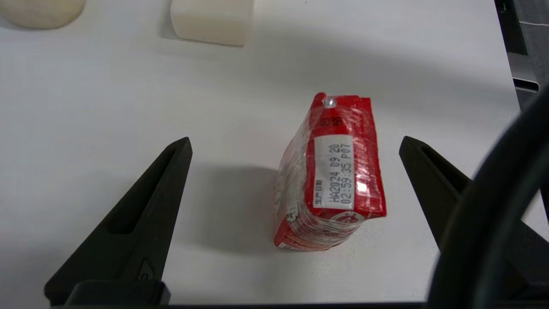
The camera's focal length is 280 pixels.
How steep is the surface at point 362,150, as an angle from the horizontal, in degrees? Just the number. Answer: 9
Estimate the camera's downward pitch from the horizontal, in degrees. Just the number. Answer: 64
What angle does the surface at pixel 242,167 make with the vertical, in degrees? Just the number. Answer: 90
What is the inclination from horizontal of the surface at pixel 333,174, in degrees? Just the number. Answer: 18
